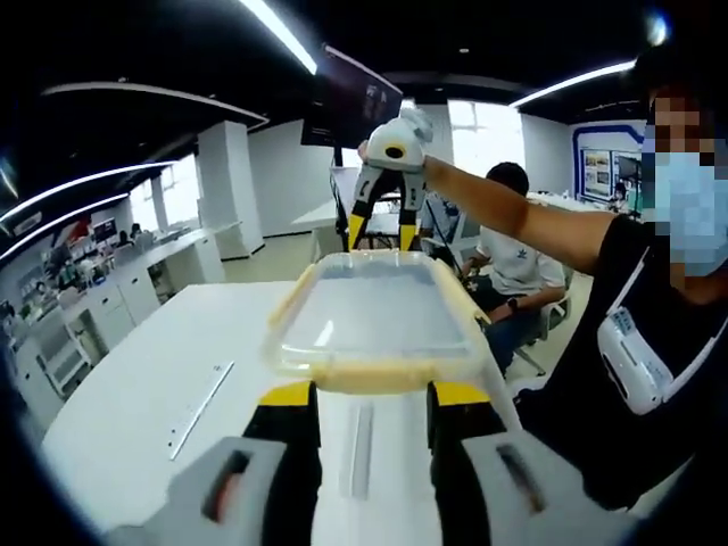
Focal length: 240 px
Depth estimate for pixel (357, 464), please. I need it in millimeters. 258mm
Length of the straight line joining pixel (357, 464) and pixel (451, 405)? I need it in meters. 0.287m
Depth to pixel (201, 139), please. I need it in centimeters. 307.4cm
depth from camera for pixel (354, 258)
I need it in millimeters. 280mm
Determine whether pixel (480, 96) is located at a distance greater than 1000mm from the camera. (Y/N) Y
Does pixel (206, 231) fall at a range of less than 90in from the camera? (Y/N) N
